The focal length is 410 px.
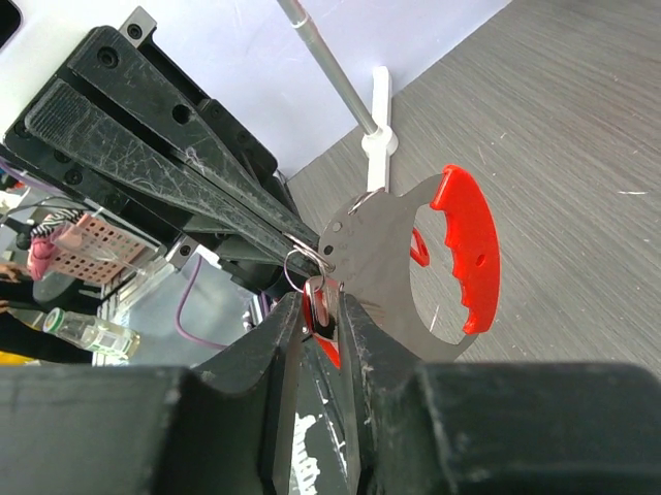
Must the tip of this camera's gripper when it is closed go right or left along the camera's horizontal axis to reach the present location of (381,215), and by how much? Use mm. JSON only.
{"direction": "right", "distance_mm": 24}

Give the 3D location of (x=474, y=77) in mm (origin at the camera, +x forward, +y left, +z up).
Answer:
(660, -245, 286)

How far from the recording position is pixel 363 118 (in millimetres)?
641

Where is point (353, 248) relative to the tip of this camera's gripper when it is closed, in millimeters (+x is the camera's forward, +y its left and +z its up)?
(7, -13, 19)

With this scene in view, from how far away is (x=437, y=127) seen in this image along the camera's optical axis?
65.4 cm

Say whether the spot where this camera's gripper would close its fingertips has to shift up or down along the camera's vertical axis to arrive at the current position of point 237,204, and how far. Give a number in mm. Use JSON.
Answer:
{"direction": "up", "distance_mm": 36}

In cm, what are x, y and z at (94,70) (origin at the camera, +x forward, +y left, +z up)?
(14.8, 8.5, 6.7)

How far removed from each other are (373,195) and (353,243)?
0.020 m

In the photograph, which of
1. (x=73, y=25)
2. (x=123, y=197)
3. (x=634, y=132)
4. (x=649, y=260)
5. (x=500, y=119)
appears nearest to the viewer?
(x=73, y=25)

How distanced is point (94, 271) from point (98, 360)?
9.21 inches

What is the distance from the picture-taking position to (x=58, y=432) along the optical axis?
3.1 centimetres

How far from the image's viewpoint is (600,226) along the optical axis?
1.456ft

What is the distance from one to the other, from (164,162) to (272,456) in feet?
0.393

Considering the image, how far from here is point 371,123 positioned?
0.653m

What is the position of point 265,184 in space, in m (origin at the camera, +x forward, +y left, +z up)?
(0.207, 0.030, 0.035)

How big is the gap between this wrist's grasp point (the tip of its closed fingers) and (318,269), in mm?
13

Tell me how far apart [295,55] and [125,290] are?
680mm

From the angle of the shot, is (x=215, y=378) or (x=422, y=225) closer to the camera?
(x=215, y=378)

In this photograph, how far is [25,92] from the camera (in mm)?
150

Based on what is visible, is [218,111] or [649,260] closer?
[218,111]

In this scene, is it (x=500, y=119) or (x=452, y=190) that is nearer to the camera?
(x=452, y=190)

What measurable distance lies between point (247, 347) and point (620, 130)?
56.4 centimetres

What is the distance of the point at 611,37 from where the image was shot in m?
0.548

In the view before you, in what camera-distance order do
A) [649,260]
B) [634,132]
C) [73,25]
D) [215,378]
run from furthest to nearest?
[634,132]
[649,260]
[73,25]
[215,378]

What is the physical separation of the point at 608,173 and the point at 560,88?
165 mm

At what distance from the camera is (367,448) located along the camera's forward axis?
65 millimetres

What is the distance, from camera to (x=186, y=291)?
2.662 ft
